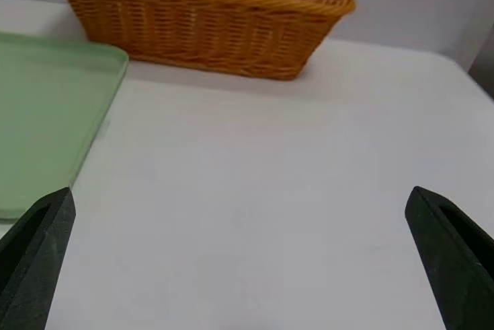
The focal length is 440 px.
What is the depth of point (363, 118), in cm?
41.1
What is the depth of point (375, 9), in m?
0.556
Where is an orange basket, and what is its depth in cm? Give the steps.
Position in the image: (240, 24)
Edges: (83, 27), (332, 27)
Size in the image = 332 - 83 = 249 px
Physical size: about 23.8 cm
Depth = focal length * physical size / size in the image = 440 * 23.8 / 249 = 42.1 cm
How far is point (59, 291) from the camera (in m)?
0.227
